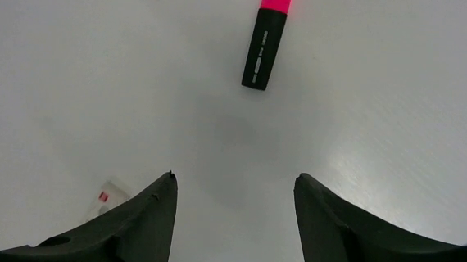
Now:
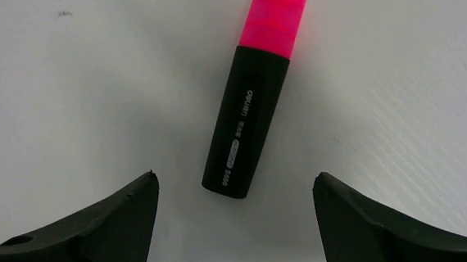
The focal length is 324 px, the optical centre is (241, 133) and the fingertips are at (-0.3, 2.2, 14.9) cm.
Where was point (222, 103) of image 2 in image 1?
[251, 40]
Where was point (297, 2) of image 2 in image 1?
out of view
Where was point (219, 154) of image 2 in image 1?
[250, 66]
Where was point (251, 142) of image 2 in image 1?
[267, 59]
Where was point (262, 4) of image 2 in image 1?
out of view
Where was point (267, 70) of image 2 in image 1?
[274, 21]
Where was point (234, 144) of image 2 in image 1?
[258, 60]
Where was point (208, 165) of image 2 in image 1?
[244, 73]
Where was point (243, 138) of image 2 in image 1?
[263, 57]
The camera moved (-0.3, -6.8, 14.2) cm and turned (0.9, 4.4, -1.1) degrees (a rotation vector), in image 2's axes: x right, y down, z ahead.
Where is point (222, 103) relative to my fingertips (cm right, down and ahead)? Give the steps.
Match in image 1: (251, 40)
Lens distortion: small
With the camera's turn undone = (251, 40) rotated by (-0.9, -4.4, 1.1) degrees = (228, 45)
Parallax in y = 45 − 103 = -58 px
Pixels from centre = 45 − 133 = -88 px
Depth = (focal length × move down − pixels from centre × move ahead) ÷ parallax = (324 × (-6.8) − (-88) × 14.2) ÷ (-58) = (-2203.2 − (-1249.6)) ÷ (-58) = -953.6 ÷ (-58) = 16.4 cm
Right of the camera = (x − centre x) × depth ÷ focal length = (222 − 241) × 16.4 ÷ 324 = -1.0 cm
Down from the camera = (y − centre y) × depth ÷ focal length = (103 − 133) × 16.4 ÷ 324 = -1.5 cm
From the fingertips = (right, down, depth) − fingertips = (-1.0, -1.5, 16.4) − (-0.3, 2.2, 14.9) = (-0.7, -3.7, 1.5) cm
If I closed now, would that point be between the fingertips? no
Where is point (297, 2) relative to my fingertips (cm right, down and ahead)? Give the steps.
Match in image 1: out of view, so can't triangulate
Estimated depth ≈ 15.5 cm
Right of the camera = (x − centre x) × depth ÷ focal length = (297 − 241) × 15.5 ÷ 324 = 2.7 cm
Down from the camera = (y − centre y) × depth ÷ focal length = (2 − 133) × 15.5 ÷ 324 = -6.3 cm
From the fingertips = (right, down, depth) − fingertips = (2.7, -6.3, 15.5) − (-0.3, 2.2, 14.9) = (3.0, -8.5, 0.6) cm
If I closed now, would that point be between the fingertips? no
